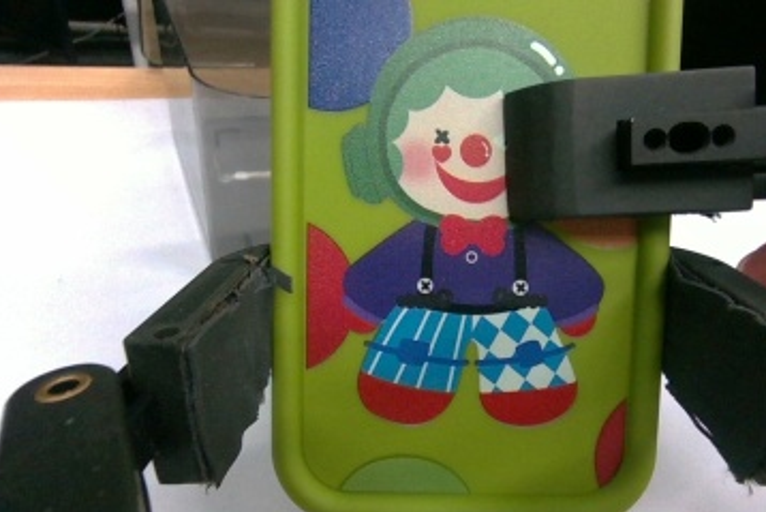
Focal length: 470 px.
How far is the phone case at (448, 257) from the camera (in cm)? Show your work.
Physical size: about 7.0 cm
Opposite edges: (272, 257), (666, 257)
Size in the image = 666 - 272 = 394 px
Distance from the camera = focal length * physical size / size in the image = 470 * 7.0 / 394 = 8.4 cm
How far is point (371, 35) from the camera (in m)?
0.084
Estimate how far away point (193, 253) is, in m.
0.237
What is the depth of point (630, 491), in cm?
8.7
